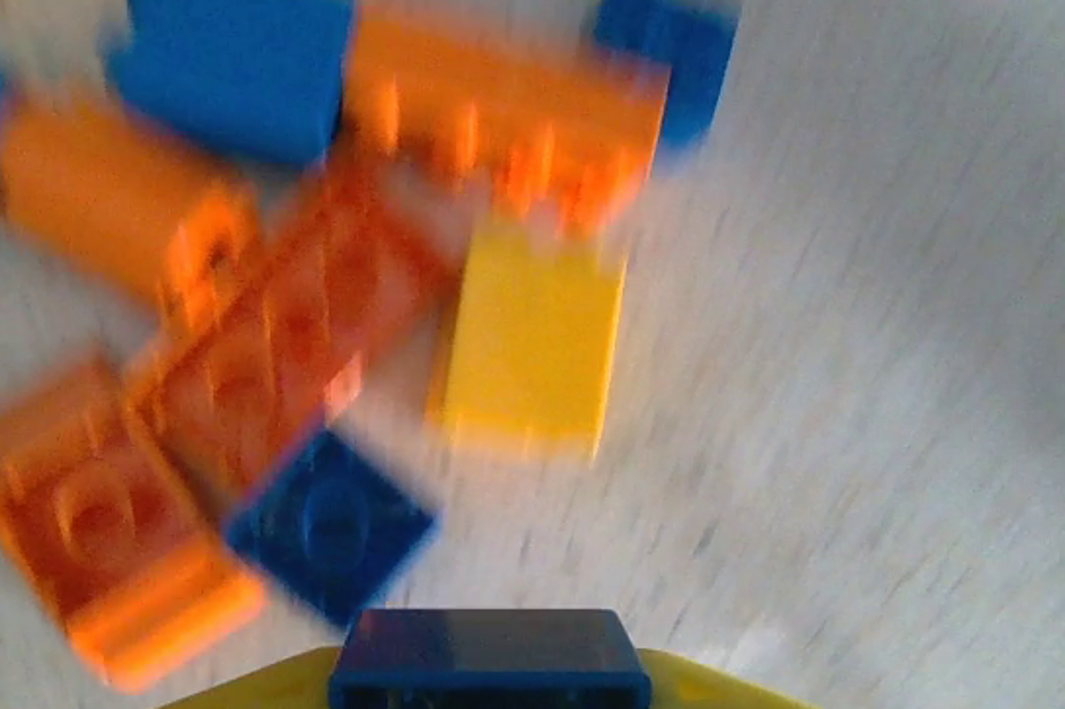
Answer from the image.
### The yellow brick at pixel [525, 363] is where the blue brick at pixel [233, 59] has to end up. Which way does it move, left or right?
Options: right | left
right

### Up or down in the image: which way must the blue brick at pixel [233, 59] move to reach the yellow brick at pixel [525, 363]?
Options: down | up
down

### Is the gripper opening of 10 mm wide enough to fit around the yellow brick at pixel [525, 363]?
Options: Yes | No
No

